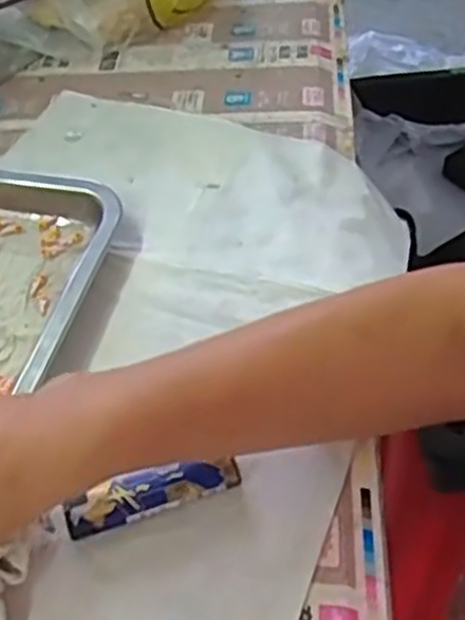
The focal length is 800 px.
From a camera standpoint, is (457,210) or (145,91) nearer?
(145,91)

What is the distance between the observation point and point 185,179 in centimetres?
51.9

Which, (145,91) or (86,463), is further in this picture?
(145,91)

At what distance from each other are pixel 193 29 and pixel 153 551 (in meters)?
0.434

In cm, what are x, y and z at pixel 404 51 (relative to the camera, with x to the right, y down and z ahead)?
(38.8, -58.5, 177.0)

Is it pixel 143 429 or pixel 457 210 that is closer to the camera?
pixel 143 429

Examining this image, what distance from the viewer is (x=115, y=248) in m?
0.479

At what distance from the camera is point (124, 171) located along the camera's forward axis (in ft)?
1.724

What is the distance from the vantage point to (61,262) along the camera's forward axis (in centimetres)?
47.2

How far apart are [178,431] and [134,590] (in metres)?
0.076

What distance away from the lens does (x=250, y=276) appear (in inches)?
17.85

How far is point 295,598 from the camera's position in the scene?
0.344 meters

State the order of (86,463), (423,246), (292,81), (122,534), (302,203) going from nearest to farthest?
1. (86,463)
2. (122,534)
3. (302,203)
4. (292,81)
5. (423,246)

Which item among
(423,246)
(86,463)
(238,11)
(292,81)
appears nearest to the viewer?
(86,463)

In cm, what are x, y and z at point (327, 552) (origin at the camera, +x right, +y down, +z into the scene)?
(4.0, 10.3, 35.5)

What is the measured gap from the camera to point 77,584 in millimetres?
350

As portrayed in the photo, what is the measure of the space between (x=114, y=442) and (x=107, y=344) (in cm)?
12.3

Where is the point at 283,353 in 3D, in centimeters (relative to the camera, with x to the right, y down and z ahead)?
(2.1, 1.7, 33.4)

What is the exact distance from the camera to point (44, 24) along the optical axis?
0.630 meters

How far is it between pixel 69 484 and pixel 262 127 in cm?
32.0

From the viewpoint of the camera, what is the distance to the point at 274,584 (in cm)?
34.6

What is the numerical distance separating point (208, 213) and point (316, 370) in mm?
188

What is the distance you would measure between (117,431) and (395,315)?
0.123 metres
